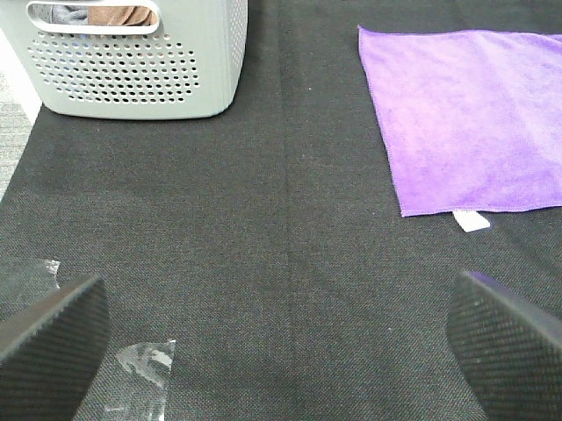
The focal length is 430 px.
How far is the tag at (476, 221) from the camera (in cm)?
40.1
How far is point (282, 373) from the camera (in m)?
0.32
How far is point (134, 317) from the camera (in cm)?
34.2
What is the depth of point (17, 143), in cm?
46.2
